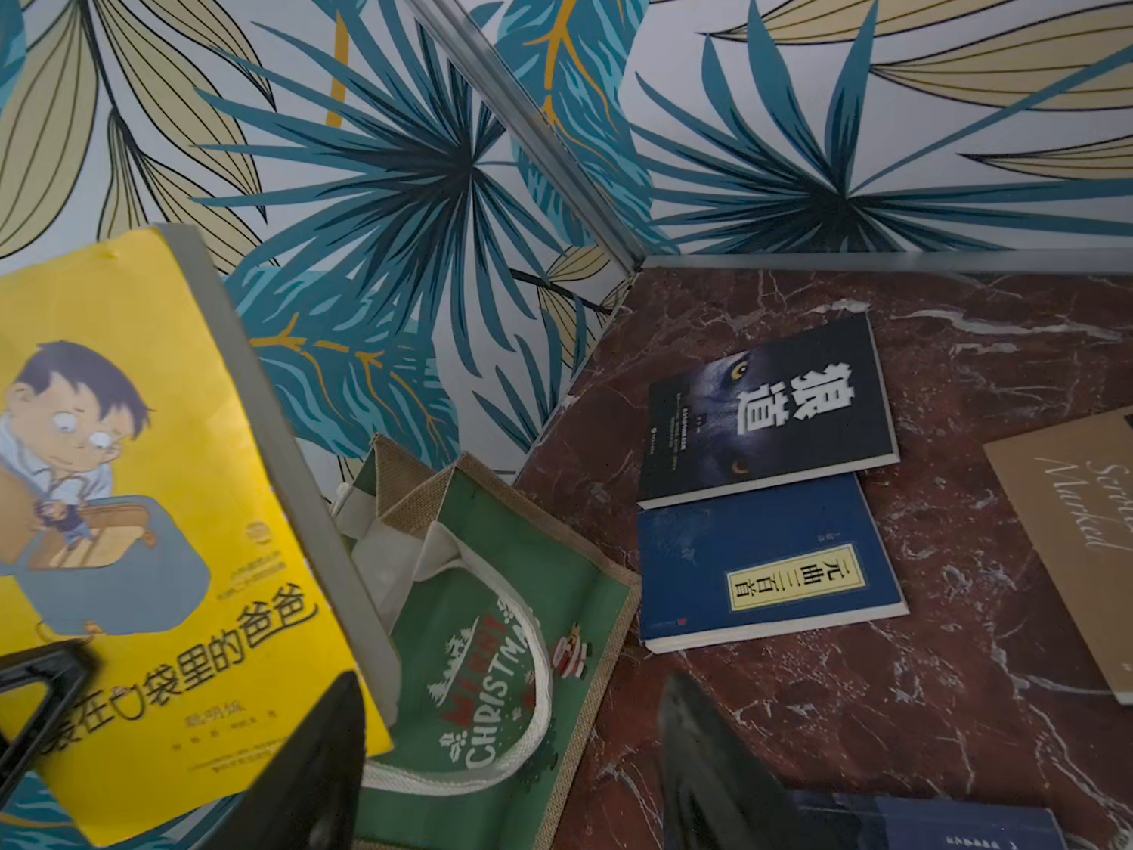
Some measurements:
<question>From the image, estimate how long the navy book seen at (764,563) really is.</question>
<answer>It comes to about 18.2 cm.</answer>
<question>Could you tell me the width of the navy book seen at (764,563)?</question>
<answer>Around 10.8 cm across.</answer>
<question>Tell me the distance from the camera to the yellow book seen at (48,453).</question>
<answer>18.1 cm, roughly.</answer>
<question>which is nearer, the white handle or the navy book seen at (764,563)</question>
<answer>The white handle is in front.</answer>
